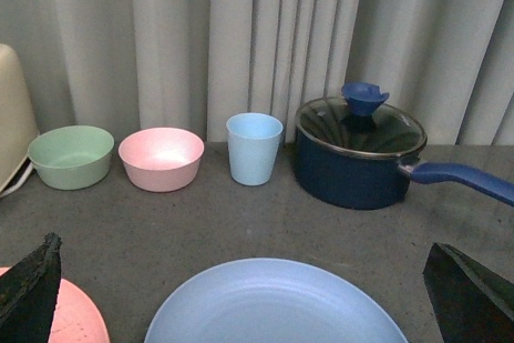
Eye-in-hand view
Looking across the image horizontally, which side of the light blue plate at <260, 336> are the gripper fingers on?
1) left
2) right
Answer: 1) left
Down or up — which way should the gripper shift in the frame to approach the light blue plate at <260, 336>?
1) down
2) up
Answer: 1) down
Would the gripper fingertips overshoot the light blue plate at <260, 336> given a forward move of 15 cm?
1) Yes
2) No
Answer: 2) No
